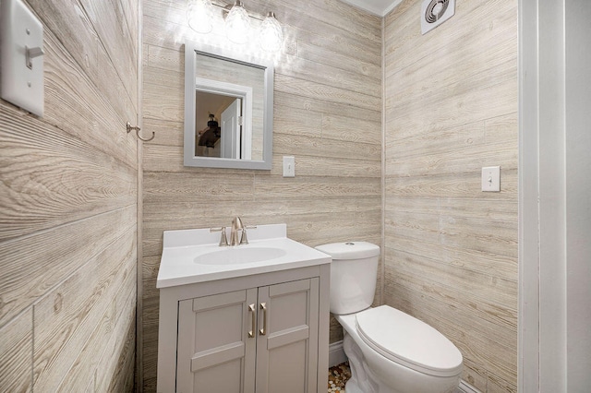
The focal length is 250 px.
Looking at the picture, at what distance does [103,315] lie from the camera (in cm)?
62

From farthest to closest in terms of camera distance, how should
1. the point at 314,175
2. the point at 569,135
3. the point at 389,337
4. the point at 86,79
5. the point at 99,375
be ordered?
1. the point at 314,175
2. the point at 389,337
3. the point at 569,135
4. the point at 99,375
5. the point at 86,79

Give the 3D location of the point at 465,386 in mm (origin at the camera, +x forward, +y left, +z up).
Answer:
(1294, -865, -964)

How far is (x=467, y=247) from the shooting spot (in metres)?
1.32

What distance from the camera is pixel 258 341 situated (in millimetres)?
990

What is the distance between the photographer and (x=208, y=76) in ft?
4.33

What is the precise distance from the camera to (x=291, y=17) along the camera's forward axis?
155 centimetres

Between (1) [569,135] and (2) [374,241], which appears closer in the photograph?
(1) [569,135]

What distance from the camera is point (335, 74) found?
1697mm

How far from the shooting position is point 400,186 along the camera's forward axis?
1.72 metres

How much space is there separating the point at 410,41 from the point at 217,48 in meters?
1.22

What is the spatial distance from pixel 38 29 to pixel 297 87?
1385 millimetres

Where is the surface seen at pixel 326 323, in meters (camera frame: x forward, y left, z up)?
(1.14, -0.14, -0.57)

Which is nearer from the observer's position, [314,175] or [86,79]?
[86,79]

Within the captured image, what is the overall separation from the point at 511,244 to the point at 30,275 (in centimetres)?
153

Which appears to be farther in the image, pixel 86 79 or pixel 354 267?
pixel 354 267

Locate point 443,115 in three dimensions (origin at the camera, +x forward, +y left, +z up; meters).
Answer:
(1.44, -0.84, 0.46)

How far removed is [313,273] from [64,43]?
101cm

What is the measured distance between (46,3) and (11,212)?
0.28 meters

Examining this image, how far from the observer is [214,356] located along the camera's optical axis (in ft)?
3.02

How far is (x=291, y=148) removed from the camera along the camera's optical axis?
1.54m

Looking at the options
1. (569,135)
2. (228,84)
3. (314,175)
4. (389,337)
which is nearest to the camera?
(569,135)

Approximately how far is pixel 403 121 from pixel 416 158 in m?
0.28
